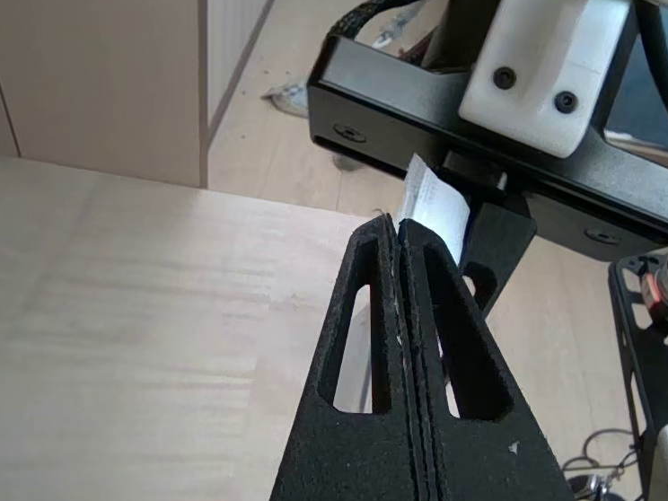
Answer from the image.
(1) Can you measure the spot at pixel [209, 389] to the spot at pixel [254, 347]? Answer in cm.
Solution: approximately 3.4 cm
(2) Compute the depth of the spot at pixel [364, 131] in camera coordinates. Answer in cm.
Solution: approximately 17.9 cm
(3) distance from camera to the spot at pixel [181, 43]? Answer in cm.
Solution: approximately 32.9 cm
